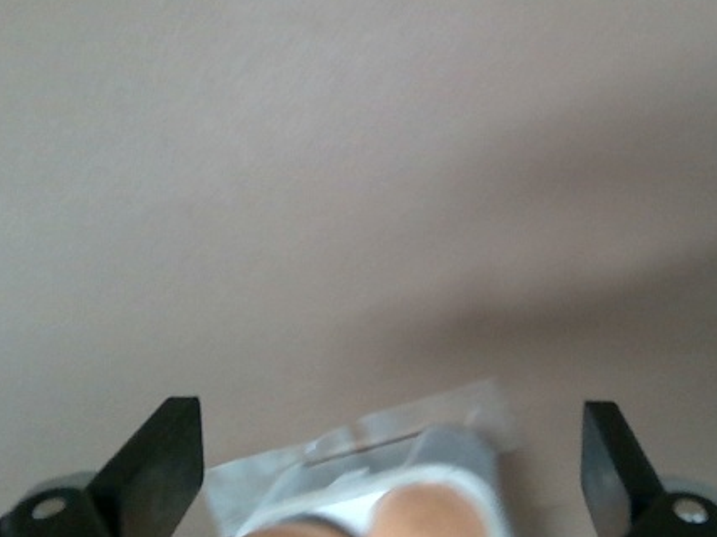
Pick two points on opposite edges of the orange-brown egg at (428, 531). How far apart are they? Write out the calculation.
Real size ≈ 3.9 cm
Endpoints: (370, 531), (484, 531)
Size in the image = 484 − 370 = 114 px
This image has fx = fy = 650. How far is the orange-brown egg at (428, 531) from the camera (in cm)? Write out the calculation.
Distance from the camera = focal length × real size / size in the image = 650 × 3.9 / 114 = 22.2 cm
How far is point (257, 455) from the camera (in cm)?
26.4
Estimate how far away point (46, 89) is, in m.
0.25
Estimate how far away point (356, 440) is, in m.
0.26
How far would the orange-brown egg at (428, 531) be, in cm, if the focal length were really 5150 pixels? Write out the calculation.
Distance from the camera = focal length × real size / size in the image = 5150 × 3.9 / 114 = 176.2 cm
